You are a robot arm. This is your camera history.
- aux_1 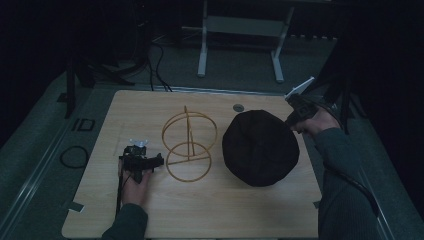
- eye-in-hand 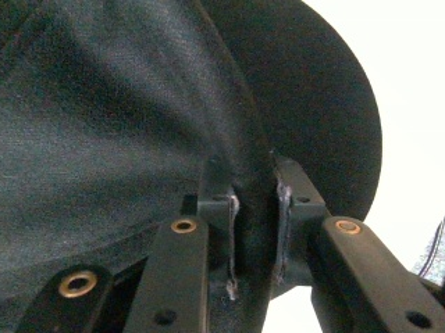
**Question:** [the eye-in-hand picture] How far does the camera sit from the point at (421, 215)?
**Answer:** 25.3 centimeters

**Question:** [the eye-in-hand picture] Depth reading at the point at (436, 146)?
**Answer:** 24.3 centimeters

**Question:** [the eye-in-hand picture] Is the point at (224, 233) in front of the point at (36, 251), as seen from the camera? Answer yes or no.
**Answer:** Yes

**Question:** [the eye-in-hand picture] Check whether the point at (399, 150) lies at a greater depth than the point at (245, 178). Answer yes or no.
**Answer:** Yes

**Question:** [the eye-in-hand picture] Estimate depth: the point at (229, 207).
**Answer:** 8.1 centimeters

